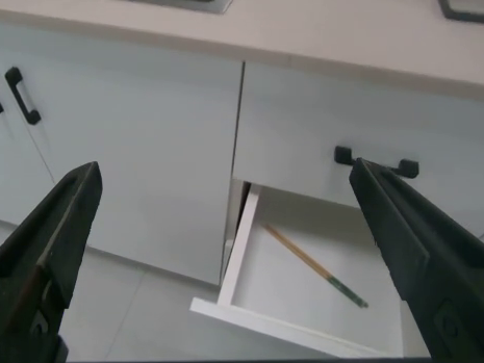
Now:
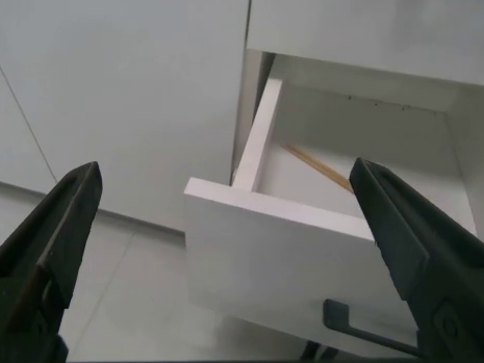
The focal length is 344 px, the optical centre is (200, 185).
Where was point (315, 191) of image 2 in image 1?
[284, 264]
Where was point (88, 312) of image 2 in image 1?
[110, 341]
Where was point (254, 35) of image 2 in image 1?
[237, 172]
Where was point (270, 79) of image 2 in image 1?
[250, 193]
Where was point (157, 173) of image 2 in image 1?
[165, 239]
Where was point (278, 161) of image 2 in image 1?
[257, 237]
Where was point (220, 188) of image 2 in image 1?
[212, 306]
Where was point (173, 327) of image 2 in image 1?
[177, 353]
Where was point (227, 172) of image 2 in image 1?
[219, 243]
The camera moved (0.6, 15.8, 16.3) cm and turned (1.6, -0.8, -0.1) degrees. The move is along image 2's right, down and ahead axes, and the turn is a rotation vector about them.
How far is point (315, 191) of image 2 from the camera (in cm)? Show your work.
Match in image 1: (284, 264)
Lens distortion: small
Without the rotation = (284, 264) rotated by (-1.6, 0.8, 0.1) degrees = (290, 275)
Disparity in y = 275 - 191 = 84 px
Pixels from centre = 275 - 185 = 90 px
Depth = (focal length × move down - pixels from centre × move ahead) / disparity = (344 × 15.8 - 90 × 16.3) / 84 = (5435.2 - 1467) / 84 = 3968.2 / 84 = 47.2 cm
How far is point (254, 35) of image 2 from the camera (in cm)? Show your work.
Match in image 1: (237, 172)
Lens distortion: small
Without the rotation = (237, 172) rotated by (-1.6, 0.8, 0.1) degrees = (242, 182)
Disparity in y = 182 - 35 = 147 px
Pixels from centre = 182 - 185 = -3 px
Depth = (focal length × move down - pixels from centre × move ahead) / disparity = (344 × 15.8 - (-3) × 16.3) / 147 = (5435.2 - (-48.9)) / 147 = 5484.1 / 147 = 37.3 cm
